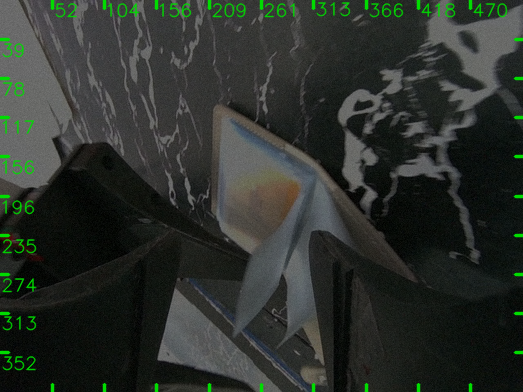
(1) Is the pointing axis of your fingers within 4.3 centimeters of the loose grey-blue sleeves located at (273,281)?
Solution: No.
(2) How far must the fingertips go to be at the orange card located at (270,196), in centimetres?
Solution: 5.2
